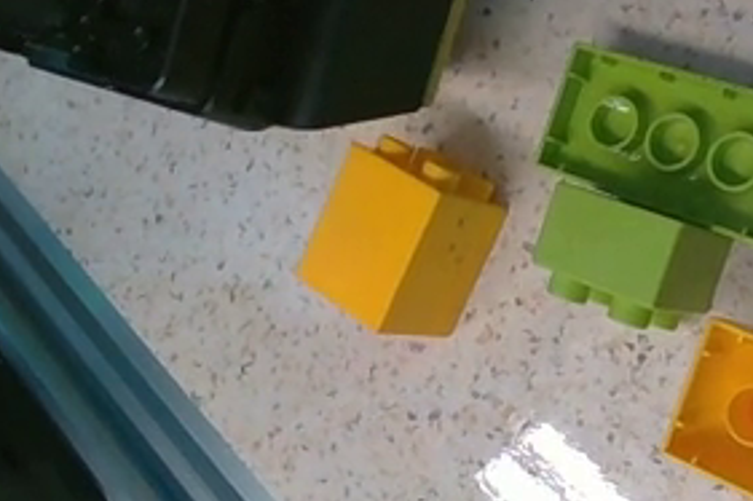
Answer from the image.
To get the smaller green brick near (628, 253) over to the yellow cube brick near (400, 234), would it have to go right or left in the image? Left.
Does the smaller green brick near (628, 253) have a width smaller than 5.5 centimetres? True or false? True.
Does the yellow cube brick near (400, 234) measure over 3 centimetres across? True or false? True.
